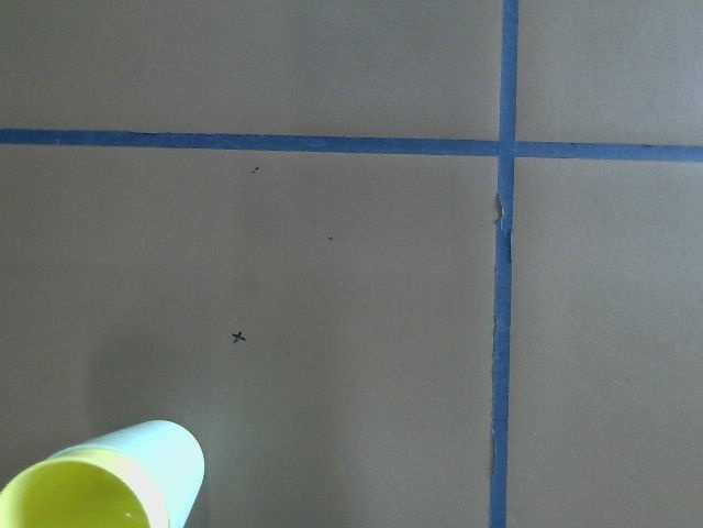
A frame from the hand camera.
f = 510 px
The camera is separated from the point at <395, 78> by 0.32 m.
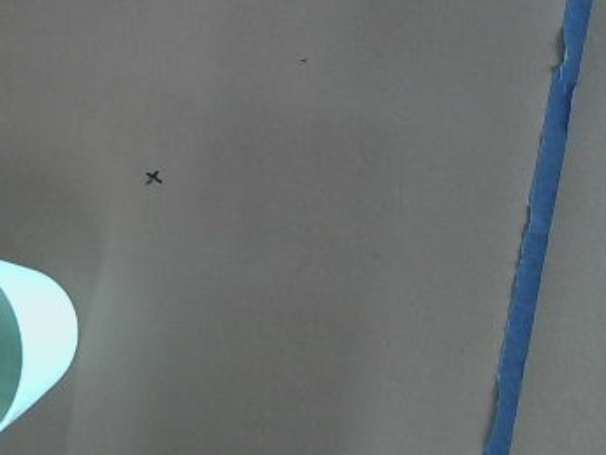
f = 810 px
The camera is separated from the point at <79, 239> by 0.36 m.
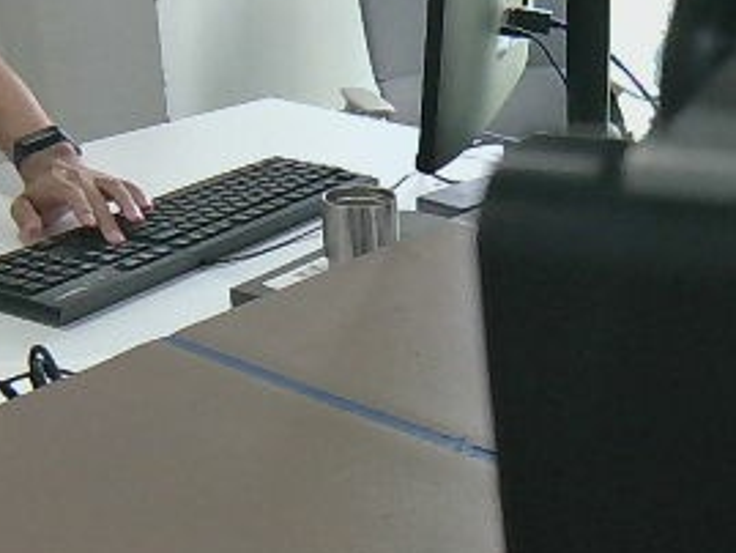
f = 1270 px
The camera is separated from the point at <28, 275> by 1.10 m.
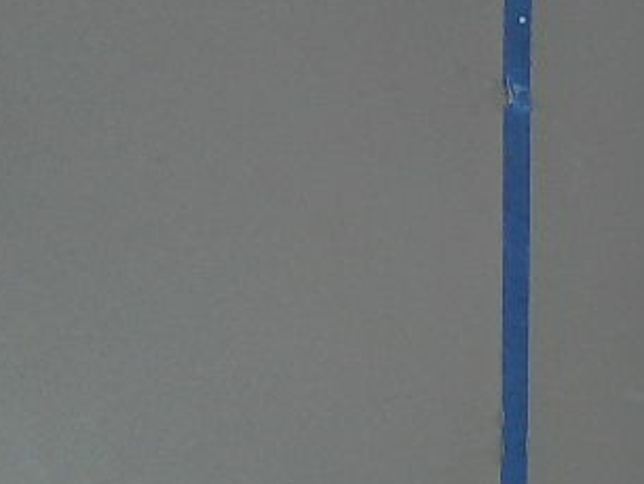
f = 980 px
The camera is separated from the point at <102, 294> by 0.37 m.
